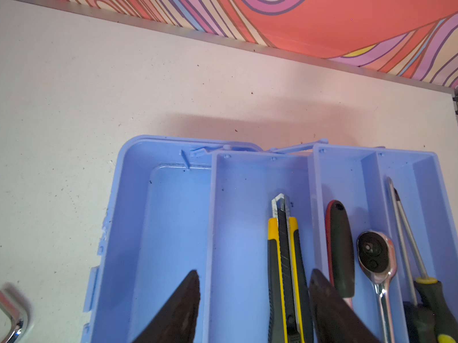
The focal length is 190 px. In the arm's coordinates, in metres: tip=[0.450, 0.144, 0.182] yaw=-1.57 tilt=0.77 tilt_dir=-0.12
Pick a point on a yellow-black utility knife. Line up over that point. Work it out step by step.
Yellow-black utility knife: pixel (284, 252)
Going straight down, the gripper lands at: (238, 258)
Error right in the picture ≈ 0.042 m
Error up in the picture ≈ 0.005 m
Picture right, in the arm's axes = (cos(yaw), sin(yaw)) = (cos(-1.57), sin(-1.57)) = (0.001, -1.000)
Picture up, in the arm's axes = (-sin(yaw), cos(yaw)) = (1.000, 0.001)
Move = error right * picture right + error up * picture up = 0.042 * (0.001, -1.000) + 0.005 * (1.000, 0.001) = (0.005, -0.042) m
New position = tip + move = (0.450, 0.144) + (0.005, -0.042) = (0.455, 0.102) m
Length of the move = sqrt(0.005^2 + (-0.042)^2) = 0.042 m
Lined up before the move (within 0.02 m)? 0.042 >= 0.02, so no
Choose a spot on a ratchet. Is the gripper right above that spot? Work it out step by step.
Ratchet: pixel (374, 252)
Going straight down, the gripper lands at: (238, 258)
Error right in the picture ≈ 0.101 m
Error up in the picture ≈ 0.008 m
Picture right, in the arm's axes = (cos(yaw), sin(yaw)) = (cos(-1.57), sin(-1.57)) = (0.001, -1.000)
Picture up, in the arm's axes = (-sin(yaw), cos(yaw)) = (1.000, 0.001)
Move = error right * picture right + error up * picture up = 0.101 * (0.001, -1.000) + 0.008 * (1.000, 0.001) = (0.008, -0.101) m
New position = tip + move = (0.450, 0.144) + (0.008, -0.101) = (0.458, 0.043) m
Length of the move = sqrt(0.008^2 + (-0.101)^2) = 0.101 m
Lined up (within 0.02 m)? 0.101 >= 0.02, so no
